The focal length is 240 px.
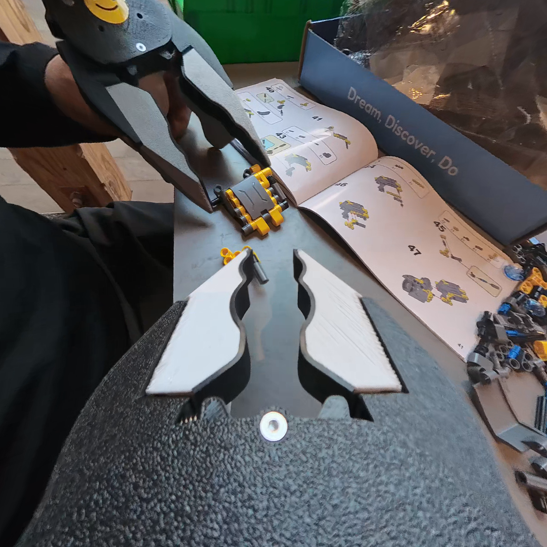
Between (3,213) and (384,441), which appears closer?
(384,441)

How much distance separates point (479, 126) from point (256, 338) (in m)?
0.291

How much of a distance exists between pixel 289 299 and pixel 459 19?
317mm

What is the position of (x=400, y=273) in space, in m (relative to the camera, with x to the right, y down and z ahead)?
(0.108, 0.000, 0.200)

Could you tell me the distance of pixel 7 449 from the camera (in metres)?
0.128

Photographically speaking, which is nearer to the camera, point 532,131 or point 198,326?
point 198,326

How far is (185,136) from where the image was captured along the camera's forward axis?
0.252m

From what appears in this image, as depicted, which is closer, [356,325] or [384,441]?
[384,441]

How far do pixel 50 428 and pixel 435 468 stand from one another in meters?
0.212

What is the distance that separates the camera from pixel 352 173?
24.8cm

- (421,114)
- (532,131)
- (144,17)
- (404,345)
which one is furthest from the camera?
(421,114)

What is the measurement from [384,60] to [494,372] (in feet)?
1.077

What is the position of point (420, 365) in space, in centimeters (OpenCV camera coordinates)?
(4.4, 2.7, 6.9)

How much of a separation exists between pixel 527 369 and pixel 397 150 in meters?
0.232

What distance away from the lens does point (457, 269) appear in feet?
0.689

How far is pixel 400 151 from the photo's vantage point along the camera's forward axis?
0.261 metres

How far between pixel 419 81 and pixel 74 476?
1.152ft

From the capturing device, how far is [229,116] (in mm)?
197

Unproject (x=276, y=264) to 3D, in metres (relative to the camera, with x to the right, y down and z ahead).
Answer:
(0.003, -0.008, 0.194)

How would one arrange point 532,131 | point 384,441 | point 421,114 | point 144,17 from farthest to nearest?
1. point 421,114
2. point 532,131
3. point 144,17
4. point 384,441

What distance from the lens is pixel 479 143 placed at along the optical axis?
208mm

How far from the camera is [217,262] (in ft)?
0.619

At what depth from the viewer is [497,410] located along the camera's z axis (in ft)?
0.512
